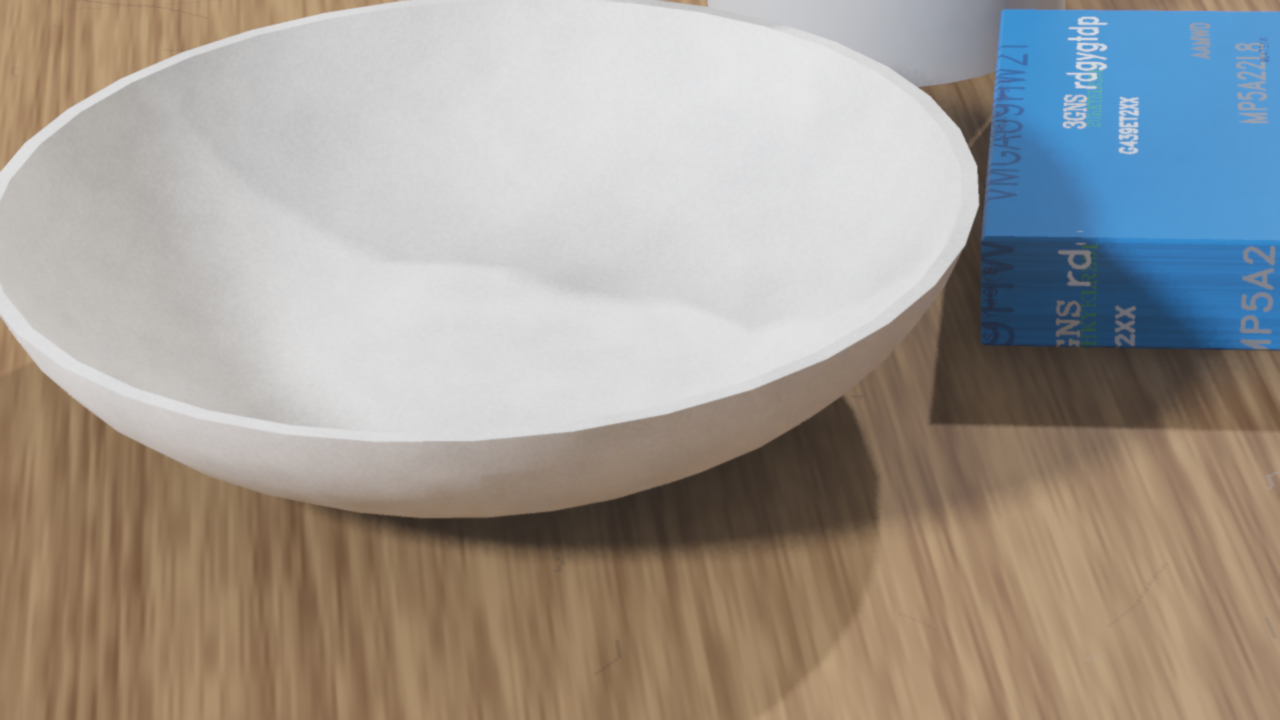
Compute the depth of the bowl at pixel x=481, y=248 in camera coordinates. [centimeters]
approximately 77.4 centimeters

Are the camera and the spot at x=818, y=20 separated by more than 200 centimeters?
no

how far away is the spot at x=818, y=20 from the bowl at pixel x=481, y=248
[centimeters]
approximately 10.9 centimeters

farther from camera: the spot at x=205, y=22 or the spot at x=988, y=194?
the spot at x=205, y=22

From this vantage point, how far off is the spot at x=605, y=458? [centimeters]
approximately 64.2 centimeters

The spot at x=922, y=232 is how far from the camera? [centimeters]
approximately 72.1 centimeters

